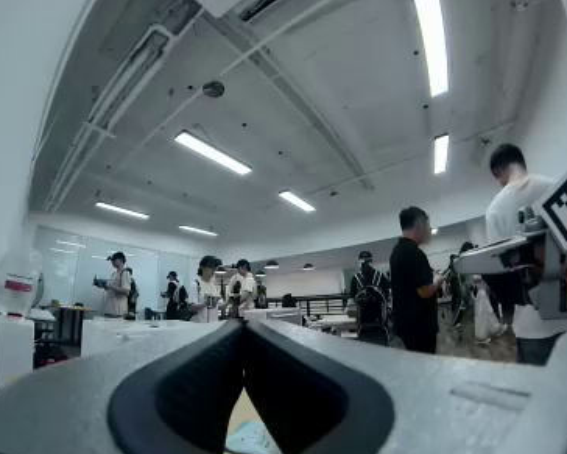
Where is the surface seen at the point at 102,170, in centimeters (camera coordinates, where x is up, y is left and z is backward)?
(120.8, 401.3, -418.9)

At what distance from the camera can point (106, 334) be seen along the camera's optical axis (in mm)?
562

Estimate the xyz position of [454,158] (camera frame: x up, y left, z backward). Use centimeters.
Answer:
(136.4, -368.9, -449.8)

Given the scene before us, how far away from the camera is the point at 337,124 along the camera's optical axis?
3.485 metres

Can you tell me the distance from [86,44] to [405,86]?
384.7 centimetres

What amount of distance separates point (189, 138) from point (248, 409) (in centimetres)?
255.6

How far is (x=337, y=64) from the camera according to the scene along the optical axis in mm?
2429

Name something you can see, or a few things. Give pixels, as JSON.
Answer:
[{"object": "pouch", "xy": [253, 440]}]

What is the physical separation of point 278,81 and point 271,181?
2.972 meters

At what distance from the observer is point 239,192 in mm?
5882

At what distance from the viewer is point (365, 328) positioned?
256.1cm

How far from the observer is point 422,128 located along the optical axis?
11.928 ft

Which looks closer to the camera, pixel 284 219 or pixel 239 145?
pixel 239 145

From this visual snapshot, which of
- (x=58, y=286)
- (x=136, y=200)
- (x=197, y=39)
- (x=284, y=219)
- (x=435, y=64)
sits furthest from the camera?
(x=284, y=219)

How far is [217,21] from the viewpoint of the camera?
5.466 feet

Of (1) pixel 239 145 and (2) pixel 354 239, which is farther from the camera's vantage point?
(2) pixel 354 239

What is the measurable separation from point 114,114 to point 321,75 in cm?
242.1

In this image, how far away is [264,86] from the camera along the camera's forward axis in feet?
9.029
